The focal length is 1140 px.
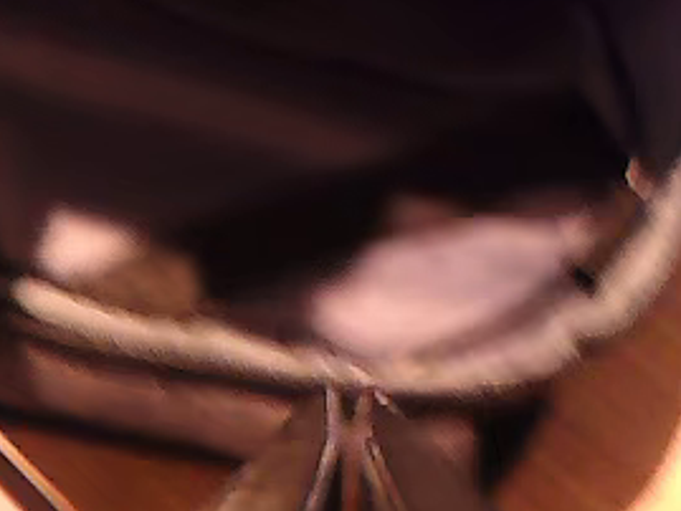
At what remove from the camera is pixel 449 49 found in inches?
11.40

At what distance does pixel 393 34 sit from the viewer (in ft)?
0.930

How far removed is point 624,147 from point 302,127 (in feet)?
0.311

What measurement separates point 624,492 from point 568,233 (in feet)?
0.306

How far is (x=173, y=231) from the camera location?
0.901 feet

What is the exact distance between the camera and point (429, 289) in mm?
287

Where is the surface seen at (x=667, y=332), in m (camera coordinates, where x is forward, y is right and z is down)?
(0.383, 0.108, 0.025)

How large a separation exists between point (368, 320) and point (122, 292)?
0.195 ft

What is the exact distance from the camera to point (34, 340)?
269 millimetres

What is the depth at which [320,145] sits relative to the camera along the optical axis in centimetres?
27.8

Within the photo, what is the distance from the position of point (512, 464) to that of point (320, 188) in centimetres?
12.0

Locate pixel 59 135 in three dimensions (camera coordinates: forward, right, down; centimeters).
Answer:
(27.1, -6.7, -2.9)

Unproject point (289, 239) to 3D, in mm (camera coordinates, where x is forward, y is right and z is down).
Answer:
(281, -12, -4)

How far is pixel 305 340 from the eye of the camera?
0.906 feet

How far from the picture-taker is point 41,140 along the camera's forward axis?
271 mm

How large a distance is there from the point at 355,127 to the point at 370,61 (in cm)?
1.7

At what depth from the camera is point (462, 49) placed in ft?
0.955
